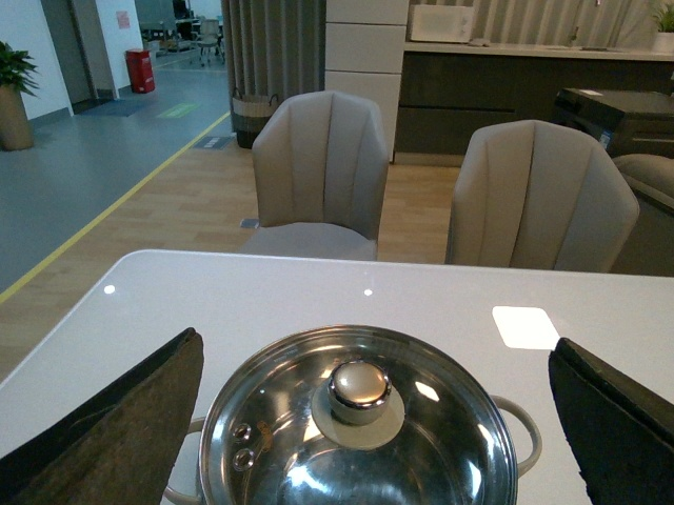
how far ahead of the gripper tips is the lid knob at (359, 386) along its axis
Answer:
13.6 cm
